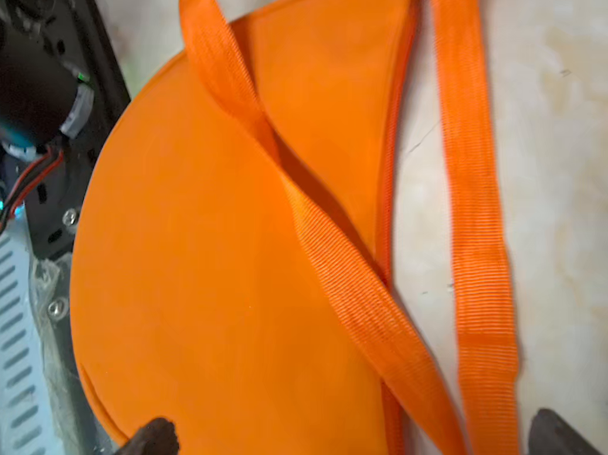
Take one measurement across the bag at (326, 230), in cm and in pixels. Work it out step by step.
Actual size ≈ 22.0 cm
Opposite edges: (76, 239), (503, 225)
Size in the image = √((503 - 76)² + (239 - 225)²) = 427 px
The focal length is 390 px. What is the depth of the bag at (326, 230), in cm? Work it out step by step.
Depth = focal length × actual size / size in the image = 390 × 22.0 / 427 = 20.1 cm
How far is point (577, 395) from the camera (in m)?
0.168
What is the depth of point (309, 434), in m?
0.167
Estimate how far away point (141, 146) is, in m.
0.217
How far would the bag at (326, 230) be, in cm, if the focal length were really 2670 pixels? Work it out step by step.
Depth = focal length × actual size / size in the image = 2670 × 22.0 / 427 = 137.6 cm
